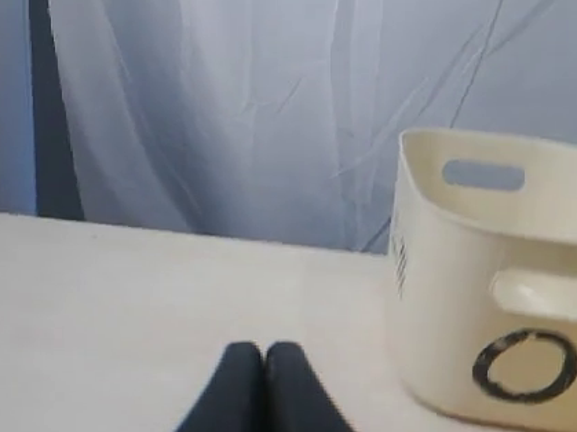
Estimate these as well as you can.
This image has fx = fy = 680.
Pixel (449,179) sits 0.672 meters from the camera.
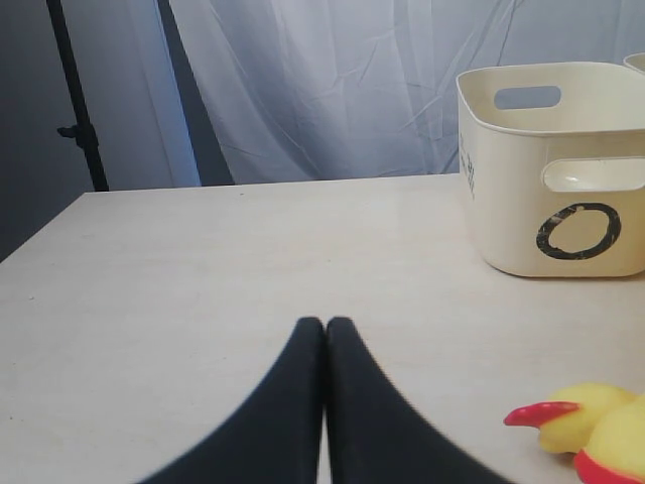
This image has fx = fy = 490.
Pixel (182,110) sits 1.027 meters from the camera.
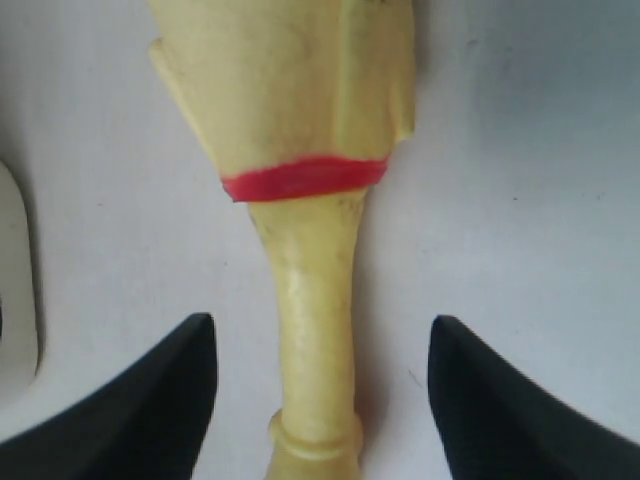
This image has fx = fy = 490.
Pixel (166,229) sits 0.229 meters from the camera.
